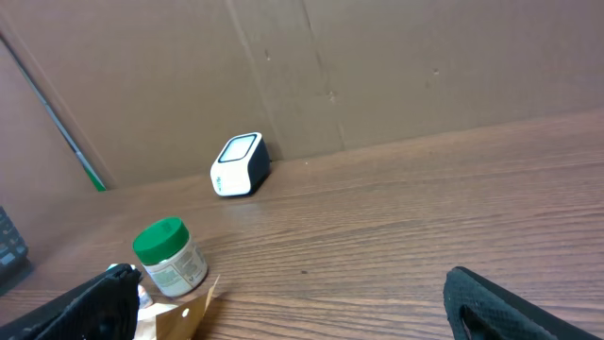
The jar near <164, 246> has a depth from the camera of 36.6 centimetres.
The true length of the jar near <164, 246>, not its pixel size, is 9.9 centimetres.
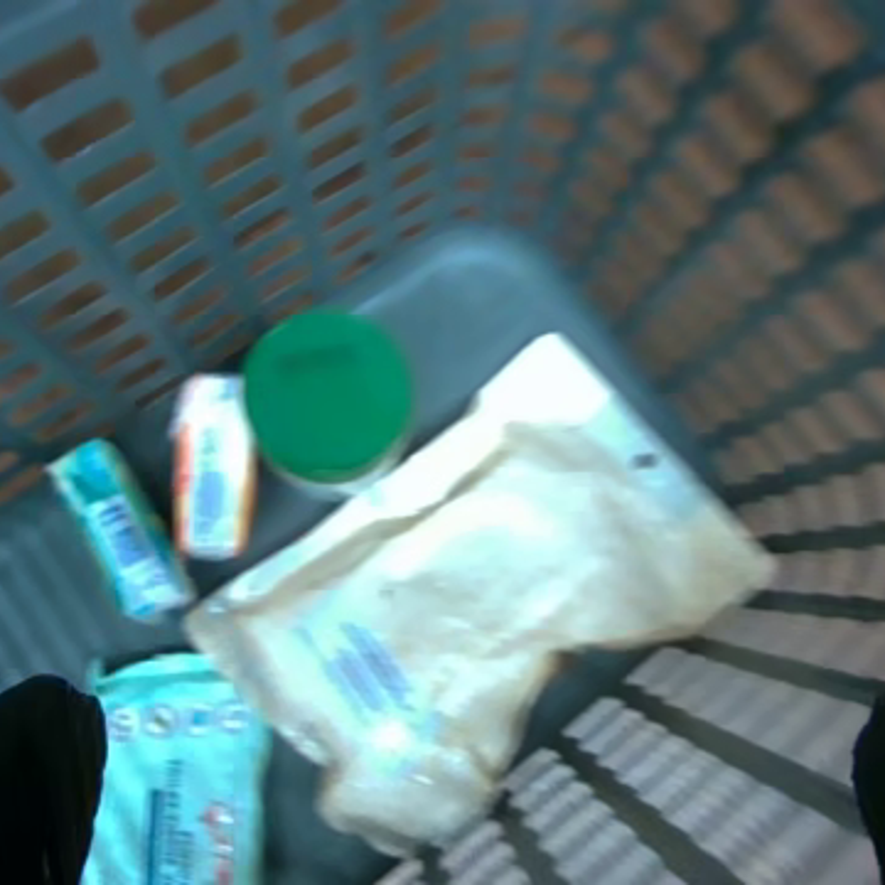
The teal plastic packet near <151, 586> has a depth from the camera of 31.9 centimetres.
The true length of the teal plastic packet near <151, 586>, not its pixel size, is 7.6 centimetres.
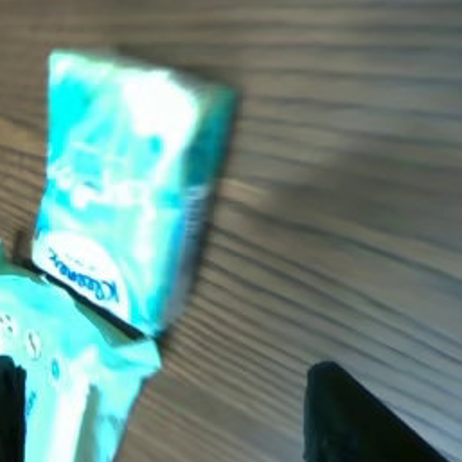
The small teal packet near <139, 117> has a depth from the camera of 15.5 centimetres.
